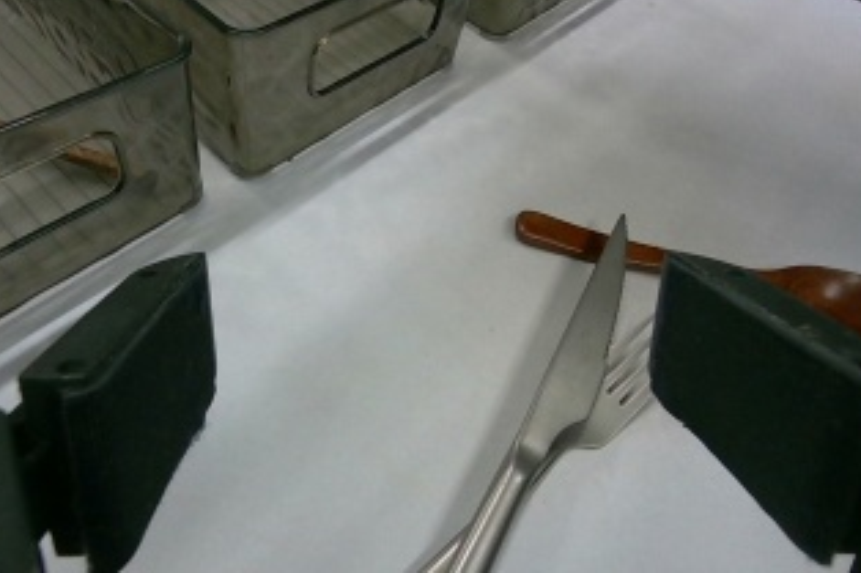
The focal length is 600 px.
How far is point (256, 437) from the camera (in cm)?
20.1
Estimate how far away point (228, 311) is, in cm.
22.7
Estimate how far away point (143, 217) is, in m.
0.230
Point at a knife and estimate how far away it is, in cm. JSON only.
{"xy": [568, 385], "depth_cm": 21.4}
